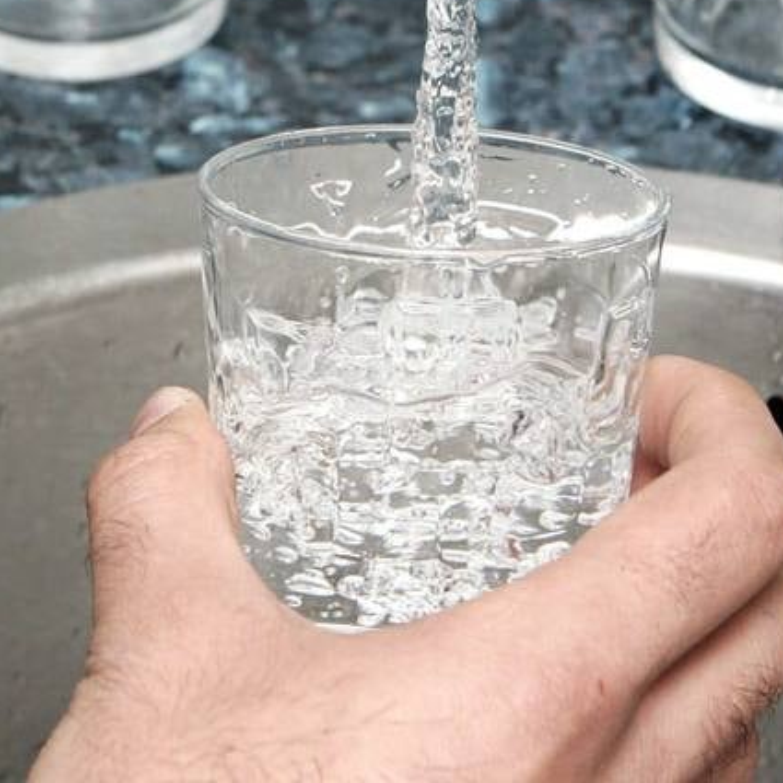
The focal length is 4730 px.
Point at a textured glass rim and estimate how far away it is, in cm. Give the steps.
Pixel: (478, 251)
Endpoints: (194, 185), (667, 210)
Apparent span = √((667 − 194)² + (210 − 185)²) = 474 px
Real span ≈ 7.7 cm
Depth = focal length × real span ÷ apparent span = 4730 × 7.7 ÷ 474 = 76.8 cm
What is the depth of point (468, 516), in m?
0.777
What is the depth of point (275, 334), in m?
0.776
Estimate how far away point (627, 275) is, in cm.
76.4
